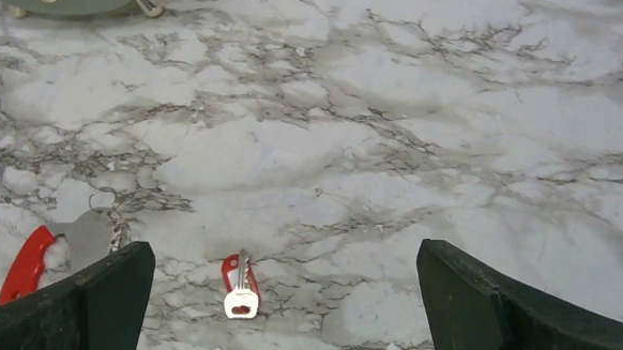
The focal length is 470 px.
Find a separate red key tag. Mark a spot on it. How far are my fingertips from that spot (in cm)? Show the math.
Where the fingertips would meet: pixel (286, 250), depth ~ 14.9 cm
Separate red key tag: pixel (242, 299), depth ~ 34.6 cm
Ahead = object depth - fingertip depth = 34.6 - 14.9 = 19.7 cm
Right of the fingertips ~ -4.2 cm
Down from the fingertips ~ 6.1 cm
Straight-line distance = sqrt(ahead**2 + right**2 + down**2) = sqrt(19.7**2 + (-4.2)**2 + 6.1**2) = 21.0 cm
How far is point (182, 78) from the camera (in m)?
0.444
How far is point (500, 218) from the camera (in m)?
0.360
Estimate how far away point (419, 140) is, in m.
0.395
